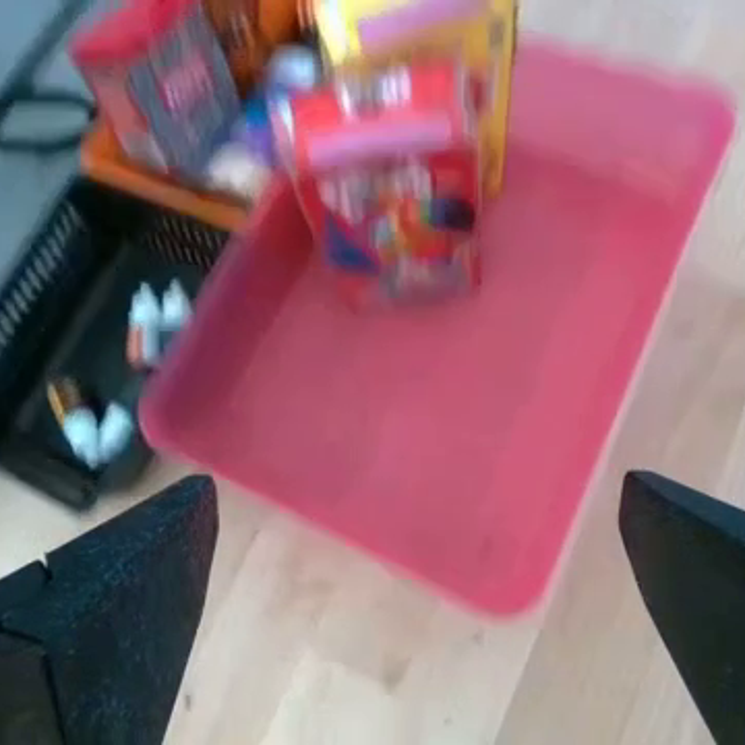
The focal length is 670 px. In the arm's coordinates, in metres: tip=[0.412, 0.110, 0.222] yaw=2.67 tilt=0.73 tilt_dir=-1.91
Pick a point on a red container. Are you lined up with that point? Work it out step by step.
Red container: pixel (412, 423)
Going straight down, the gripper lands at: (432, 584)
Offset right in the image ≈ -0.007 m
Offset up in the image ≈ 0.082 m
Image right, in the arm's axes = (cos(yaw), sin(yaw)) = (cos(2.67), sin(2.67)) = (-0.891, 0.454)
Image up, in the arm's axes = (-sin(yaw), cos(yaw)) = (-0.454, -0.891)
Move = offset right * image right + offset up * image up = -0.007 * (-0.891, 0.454) + 0.082 * (-0.454, -0.891) = (-0.031, -0.076) m
Goal = tip + move = (0.412, 0.110) + (-0.031, -0.076) = (0.381, 0.034) m
Length of the move = sqrt((-0.031)^2 + (-0.076)^2) = 0.082 m
Lined up (within 0.02 m)? 0.082 >= 0.02, so no
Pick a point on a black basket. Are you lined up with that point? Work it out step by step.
Black basket: pixel (112, 241)
Going straight down, the gripper lands at: (432, 584)
Offset right in the image ≈ -0.175 m
Offset up in the image ≈ 0.195 m
Image right, in the arm's axes = (cos(yaw), sin(yaw)) = (cos(2.67), sin(2.67)) = (-0.891, 0.454)
Image up, in the arm's axes = (-sin(yaw), cos(yaw)) = (-0.454, -0.891)
Move = offset right * image right + offset up * image up = -0.175 * (-0.891, 0.454) + 0.195 * (-0.454, -0.891) = (0.067, -0.253) m
Goal = tip + move = (0.412, 0.110) + (0.067, -0.253) = (0.479, -0.143) m
Length of the move = sqrt(0.067^2 + (-0.253)^2) = 0.262 m
Lined up (within 0.02 m)? 0.262 >= 0.02, so no
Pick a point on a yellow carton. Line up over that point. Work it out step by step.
Yellow carton: pixel (375, 38)
Going straight down, the gripper lands at: (432, 584)
Offset right in the image ≈ -0.011 m
Offset up in the image ≈ 0.198 m
Image right, in the arm's axes = (cos(yaw), sin(yaw)) = (cos(2.67), sin(2.67)) = (-0.891, 0.454)
Image up, in the arm's axes = (-sin(yaw), cos(yaw)) = (-0.454, -0.891)
Move = offset right * image right + offset up * image up = -0.011 * (-0.891, 0.454) + 0.198 * (-0.454, -0.891) = (-0.080, -0.181) m
Goal = tip + move = (0.412, 0.110) + (-0.080, -0.181) = (0.332, -0.071) m
Length of the move = sqrt((-0.080)^2 + (-0.181)^2) = 0.198 m
Already lined up (within 0.02 m)? 0.198 >= 0.02, so no
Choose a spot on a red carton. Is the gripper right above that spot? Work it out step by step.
Red carton: pixel (375, 133)
Going straight down, the gripper lands at: (432, 584)
Offset right in the image ≈ -0.012 m
Offset up in the image ≈ 0.151 m
Image right, in the arm's axes = (cos(yaw), sin(yaw)) = (cos(2.67), sin(2.67)) = (-0.891, 0.454)
Image up, in the arm's axes = (-sin(yaw), cos(yaw)) = (-0.454, -0.891)
Move = offset right * image right + offset up * image up = -0.012 * (-0.891, 0.454) + 0.151 * (-0.454, -0.891) = (-0.058, -0.140) m
Goal = tip + move = (0.412, 0.110) + (-0.058, -0.140) = (0.354, -0.030) m
Length of the move = sqrt((-0.058)^2 + (-0.140)^2) = 0.152 m
Lined up (within 0.02 m)? 0.152 >= 0.02, so no
